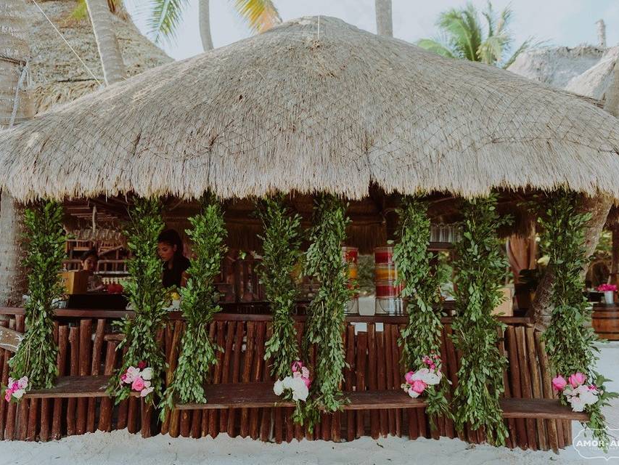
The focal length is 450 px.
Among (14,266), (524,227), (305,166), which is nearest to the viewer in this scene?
(305,166)

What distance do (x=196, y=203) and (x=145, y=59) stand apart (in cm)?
469

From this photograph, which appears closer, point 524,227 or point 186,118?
point 186,118

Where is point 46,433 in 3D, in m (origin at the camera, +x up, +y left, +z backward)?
(-1.53, 2.00, -3.42)

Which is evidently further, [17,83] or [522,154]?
[17,83]

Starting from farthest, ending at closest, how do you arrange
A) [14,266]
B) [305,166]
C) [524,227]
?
1. [524,227]
2. [14,266]
3. [305,166]

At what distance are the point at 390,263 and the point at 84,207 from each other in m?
3.11

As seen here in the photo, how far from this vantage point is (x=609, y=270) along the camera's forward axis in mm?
12451

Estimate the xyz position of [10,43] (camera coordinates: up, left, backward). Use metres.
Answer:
(1.70, 2.69, -4.02)

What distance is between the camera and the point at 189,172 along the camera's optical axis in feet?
10.0

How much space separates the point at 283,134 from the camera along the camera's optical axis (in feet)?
10.4

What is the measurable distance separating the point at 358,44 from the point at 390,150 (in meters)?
1.53

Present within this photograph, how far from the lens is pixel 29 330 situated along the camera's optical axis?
3285 mm

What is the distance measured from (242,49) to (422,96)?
173 centimetres

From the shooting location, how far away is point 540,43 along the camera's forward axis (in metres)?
15.1

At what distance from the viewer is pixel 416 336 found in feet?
10.7

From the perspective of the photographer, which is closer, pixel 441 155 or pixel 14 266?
pixel 441 155

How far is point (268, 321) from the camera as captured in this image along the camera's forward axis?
3518 millimetres

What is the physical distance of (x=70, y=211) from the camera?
4.78 metres

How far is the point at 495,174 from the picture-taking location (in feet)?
10.00

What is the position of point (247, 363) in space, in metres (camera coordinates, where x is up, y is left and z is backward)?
(-1.01, 0.48, -3.50)

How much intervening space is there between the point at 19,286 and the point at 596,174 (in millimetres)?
4543

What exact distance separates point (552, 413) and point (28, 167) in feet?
13.1
